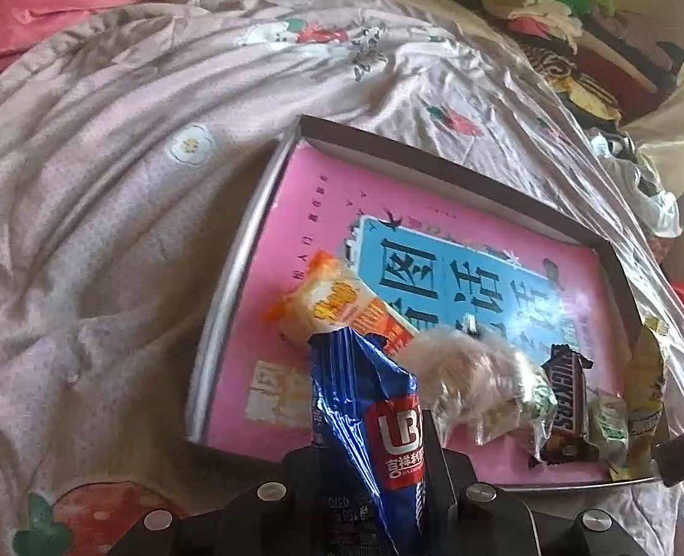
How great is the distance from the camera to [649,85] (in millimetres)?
1123

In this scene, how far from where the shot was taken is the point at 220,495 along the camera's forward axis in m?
0.132

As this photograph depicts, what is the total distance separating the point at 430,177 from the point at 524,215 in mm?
92

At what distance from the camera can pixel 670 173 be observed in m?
1.154

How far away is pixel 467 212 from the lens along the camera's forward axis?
289mm

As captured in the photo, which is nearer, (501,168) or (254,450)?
(254,450)

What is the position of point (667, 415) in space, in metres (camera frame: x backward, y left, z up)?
(-0.244, -0.310, -0.123)

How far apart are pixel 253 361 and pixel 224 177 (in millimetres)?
120

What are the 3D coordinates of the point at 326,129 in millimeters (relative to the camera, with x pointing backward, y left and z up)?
(-264, 13, 109)

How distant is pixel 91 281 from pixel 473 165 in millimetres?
346

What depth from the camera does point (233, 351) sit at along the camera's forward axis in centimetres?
17.0

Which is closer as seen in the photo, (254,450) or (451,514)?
(451,514)

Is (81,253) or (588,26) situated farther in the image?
(588,26)

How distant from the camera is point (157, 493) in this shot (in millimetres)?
120

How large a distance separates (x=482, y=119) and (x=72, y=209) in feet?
1.515

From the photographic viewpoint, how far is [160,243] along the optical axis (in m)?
0.186

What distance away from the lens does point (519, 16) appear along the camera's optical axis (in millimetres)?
1136

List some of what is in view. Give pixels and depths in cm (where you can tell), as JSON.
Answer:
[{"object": "shallow dark-rimmed tray", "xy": [448, 176], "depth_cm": 28.3}, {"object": "blue foil snack packet", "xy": [370, 430], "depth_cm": 6.8}, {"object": "yellow packet", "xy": [646, 387], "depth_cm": 18.1}, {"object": "orange packet", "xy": [327, 301], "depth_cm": 17.3}, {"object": "clear bag", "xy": [468, 375]}]
